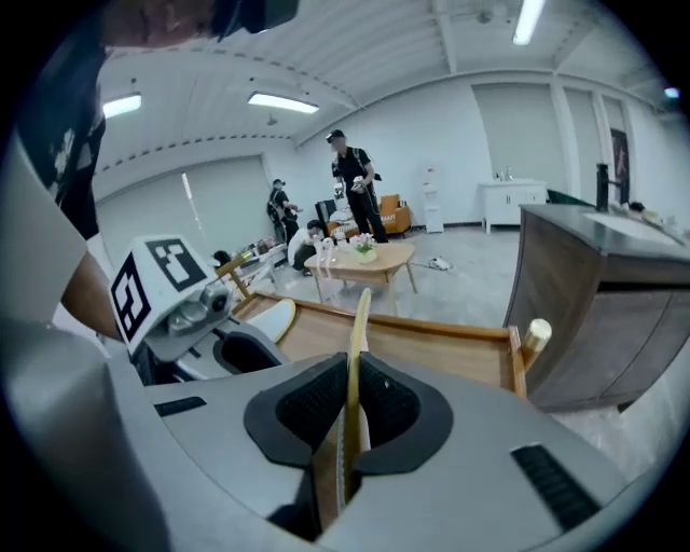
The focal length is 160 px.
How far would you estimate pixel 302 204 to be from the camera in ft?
12.58

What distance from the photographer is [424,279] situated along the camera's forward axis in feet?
4.97

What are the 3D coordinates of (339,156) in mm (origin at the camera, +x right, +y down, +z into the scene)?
(-155, -1334, 1593)

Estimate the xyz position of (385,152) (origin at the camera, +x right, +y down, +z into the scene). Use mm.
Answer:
(616, -2346, 2649)

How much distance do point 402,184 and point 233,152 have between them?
3422 mm

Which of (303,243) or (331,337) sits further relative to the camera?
(303,243)

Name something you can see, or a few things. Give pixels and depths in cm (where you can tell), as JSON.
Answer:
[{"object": "small round table", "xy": [368, 268], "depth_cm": 99.9}, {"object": "slipper", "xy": [358, 325]}, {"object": "dark counter", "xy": [604, 291]}]

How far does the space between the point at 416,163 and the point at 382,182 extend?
77.1 centimetres

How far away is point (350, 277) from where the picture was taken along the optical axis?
113.8 cm

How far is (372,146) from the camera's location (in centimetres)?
268.8

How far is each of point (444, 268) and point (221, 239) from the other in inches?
146.03

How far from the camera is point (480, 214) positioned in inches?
91.94

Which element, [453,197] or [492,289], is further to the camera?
[453,197]

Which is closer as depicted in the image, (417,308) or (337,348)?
(337,348)

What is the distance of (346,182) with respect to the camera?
1.74 m

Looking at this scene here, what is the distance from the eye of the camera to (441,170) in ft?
7.69

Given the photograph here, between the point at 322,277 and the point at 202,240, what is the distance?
2829 mm

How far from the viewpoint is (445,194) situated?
8.228ft
